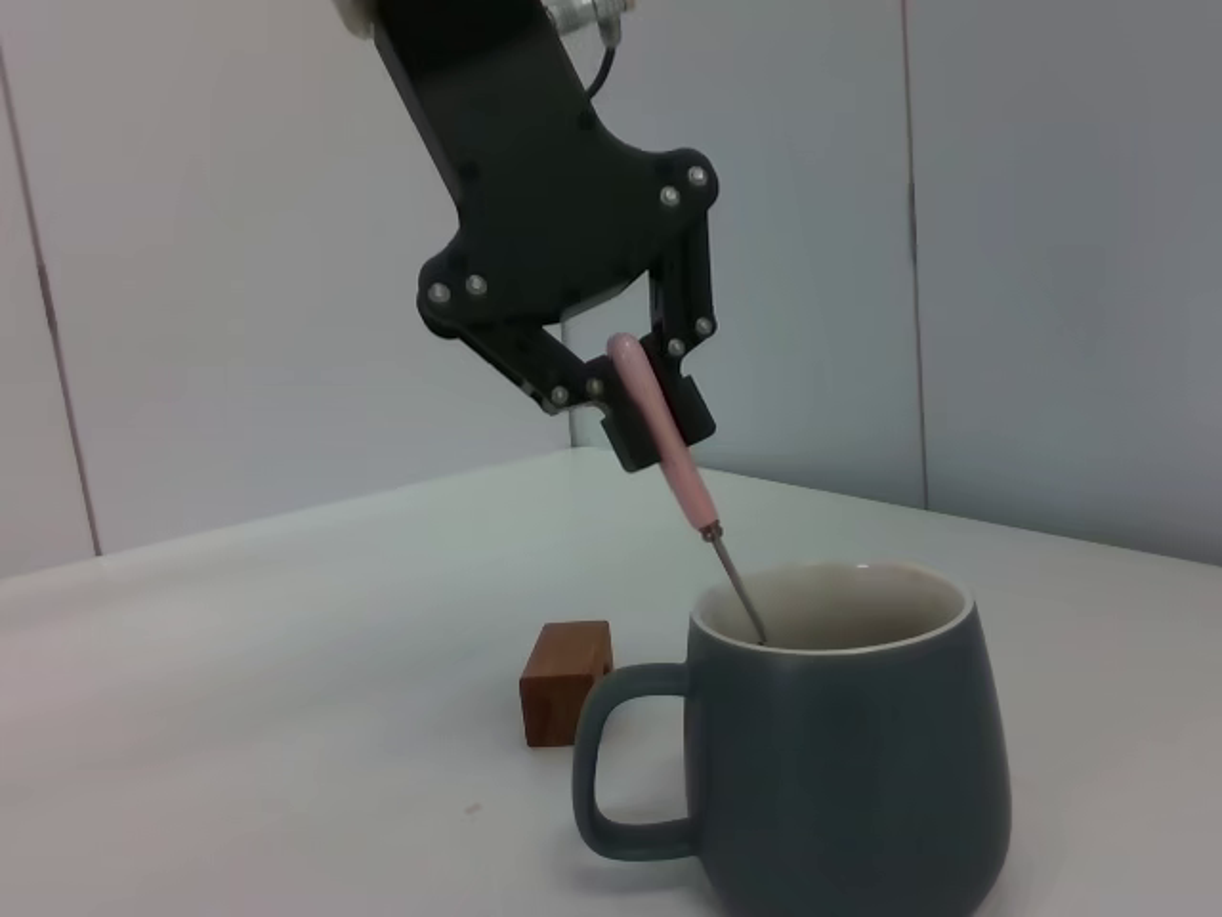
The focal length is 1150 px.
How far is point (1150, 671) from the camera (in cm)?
47.9
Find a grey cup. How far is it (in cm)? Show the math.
Location: (850, 774)
Endpoints: (575, 740), (1003, 740)
Size in pixels = 1003 - 575 = 428 px
Physical size ≈ 12.0 cm
Distance = focal length * physical size / size in pixels = 1150 * 12.0 / 428 = 32.2 cm
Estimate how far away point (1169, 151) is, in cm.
59.0
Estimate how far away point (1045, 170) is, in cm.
64.7
